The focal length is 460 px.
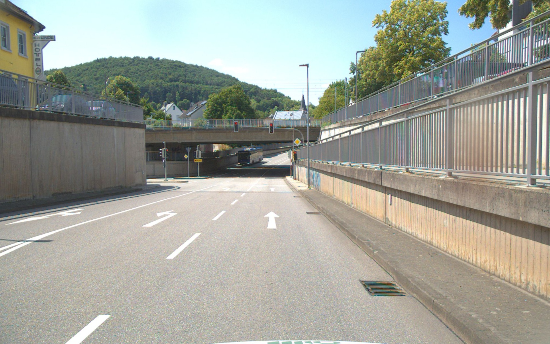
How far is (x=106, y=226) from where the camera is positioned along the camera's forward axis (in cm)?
1176

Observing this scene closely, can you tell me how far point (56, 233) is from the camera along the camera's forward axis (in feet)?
34.2

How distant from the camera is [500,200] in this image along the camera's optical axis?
5659 mm

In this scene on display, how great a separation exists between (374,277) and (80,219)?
9963 millimetres

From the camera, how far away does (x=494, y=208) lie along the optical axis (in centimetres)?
578

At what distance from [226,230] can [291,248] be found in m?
3.02

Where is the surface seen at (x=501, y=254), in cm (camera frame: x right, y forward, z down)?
(281, 586, 103)

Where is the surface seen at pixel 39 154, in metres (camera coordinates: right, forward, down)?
(-10.03, 19.31, -0.59)

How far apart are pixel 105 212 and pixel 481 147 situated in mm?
12764

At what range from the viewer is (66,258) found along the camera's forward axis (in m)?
7.67

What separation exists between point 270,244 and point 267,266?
6.38 feet

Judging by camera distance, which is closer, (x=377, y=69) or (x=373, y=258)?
(x=373, y=258)

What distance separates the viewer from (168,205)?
18611 mm

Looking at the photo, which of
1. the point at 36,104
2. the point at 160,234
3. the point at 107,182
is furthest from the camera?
the point at 107,182

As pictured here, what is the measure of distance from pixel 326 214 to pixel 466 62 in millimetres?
6766

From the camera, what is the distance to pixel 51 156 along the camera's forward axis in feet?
67.0

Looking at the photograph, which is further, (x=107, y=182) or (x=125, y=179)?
(x=125, y=179)

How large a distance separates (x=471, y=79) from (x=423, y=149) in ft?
24.4

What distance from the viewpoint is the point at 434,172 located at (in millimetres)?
9654

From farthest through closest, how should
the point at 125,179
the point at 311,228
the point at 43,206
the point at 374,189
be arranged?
1. the point at 125,179
2. the point at 43,206
3. the point at 374,189
4. the point at 311,228

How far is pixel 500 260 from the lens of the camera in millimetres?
5896

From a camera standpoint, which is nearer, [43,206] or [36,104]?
[43,206]

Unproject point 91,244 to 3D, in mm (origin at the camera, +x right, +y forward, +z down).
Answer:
(-3639, 8950, 1389)
